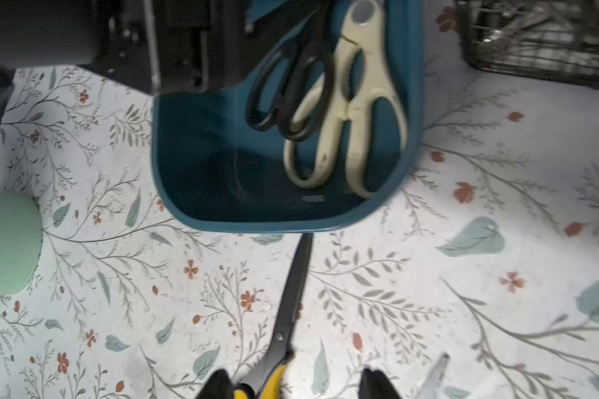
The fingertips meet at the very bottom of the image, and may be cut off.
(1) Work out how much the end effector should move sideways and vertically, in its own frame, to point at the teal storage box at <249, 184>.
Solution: 4.0 centimetres to the left and 2.7 centimetres down
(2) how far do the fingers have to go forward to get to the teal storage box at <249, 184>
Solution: About 17.3 centimetres
